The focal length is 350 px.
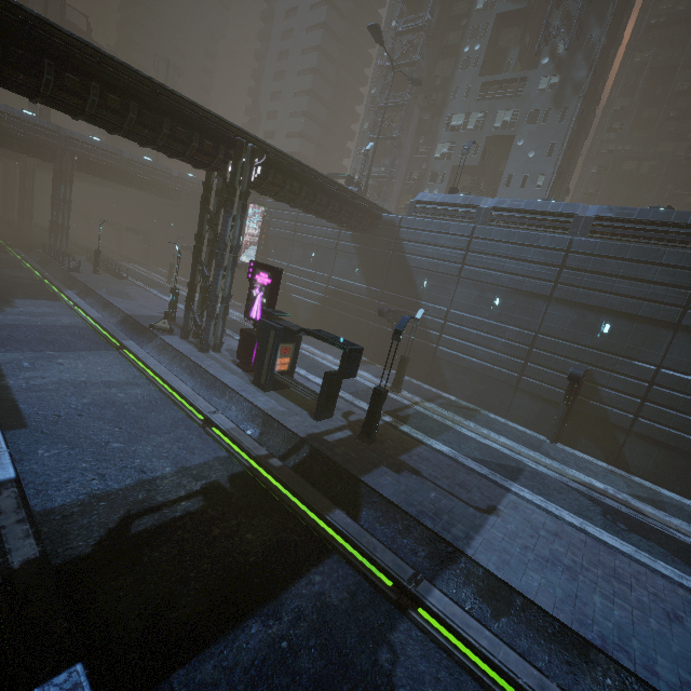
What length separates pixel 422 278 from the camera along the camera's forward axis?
26.5m

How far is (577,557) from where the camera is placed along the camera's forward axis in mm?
10906

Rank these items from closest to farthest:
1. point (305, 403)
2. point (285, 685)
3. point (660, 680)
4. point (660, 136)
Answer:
point (285, 685) < point (660, 680) < point (305, 403) < point (660, 136)

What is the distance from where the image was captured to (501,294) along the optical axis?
75.6 ft

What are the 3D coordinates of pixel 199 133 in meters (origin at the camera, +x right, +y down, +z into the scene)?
(-7.00, -10.15, 16.53)

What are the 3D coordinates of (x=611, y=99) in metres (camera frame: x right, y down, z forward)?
(38.64, -35.66, 50.16)

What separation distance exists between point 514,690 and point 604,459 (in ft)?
54.6

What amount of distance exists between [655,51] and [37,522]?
77047 millimetres

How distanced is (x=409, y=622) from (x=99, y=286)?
114 ft

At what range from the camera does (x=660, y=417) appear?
1809 cm

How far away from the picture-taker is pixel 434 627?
8.39 m

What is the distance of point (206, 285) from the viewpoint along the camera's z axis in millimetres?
20328

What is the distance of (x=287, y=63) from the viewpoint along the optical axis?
55719 millimetres

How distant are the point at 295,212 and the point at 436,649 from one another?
114 feet

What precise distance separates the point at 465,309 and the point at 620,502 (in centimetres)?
1374

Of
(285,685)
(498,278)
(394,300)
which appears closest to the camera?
(285,685)

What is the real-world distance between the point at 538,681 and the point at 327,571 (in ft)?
16.7

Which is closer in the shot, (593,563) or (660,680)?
(660,680)

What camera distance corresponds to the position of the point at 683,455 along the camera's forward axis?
1770 centimetres

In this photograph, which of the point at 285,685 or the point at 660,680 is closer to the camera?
the point at 285,685

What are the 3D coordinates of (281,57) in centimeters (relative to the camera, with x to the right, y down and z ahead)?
(-1070, -4794, 5756)

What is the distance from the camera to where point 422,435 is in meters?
17.0

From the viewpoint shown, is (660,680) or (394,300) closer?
(660,680)
